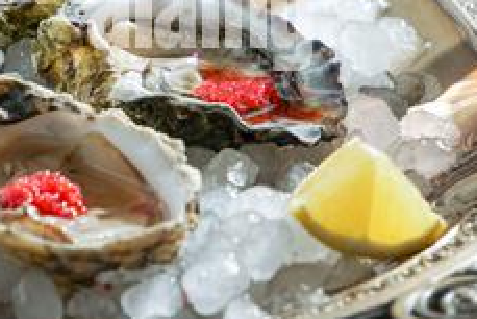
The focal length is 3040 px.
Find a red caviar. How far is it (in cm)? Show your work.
Position in the image: (44, 194)
Opposite edges: (1, 190), (84, 201)
Size in pixels = √((84 − 1)² + (201 − 190)²) = 84 px
Real size ≈ 2.0 cm
Depth = focal length × real size / size in pixels = 3040 × 2.0 / 84 = 72.4 cm
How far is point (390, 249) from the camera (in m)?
0.74
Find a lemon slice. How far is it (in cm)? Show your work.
Position in the image: (365, 205)
Opposite edges: (305, 182), (440, 234)
Size in pixels = √((440 − 305)² + (234 − 182)²) = 145 px
Real size ≈ 3.5 cm
Depth = focal length × real size / size in pixels = 3040 × 3.5 / 145 = 73.4 cm
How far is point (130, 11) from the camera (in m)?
0.84
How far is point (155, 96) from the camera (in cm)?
78.1
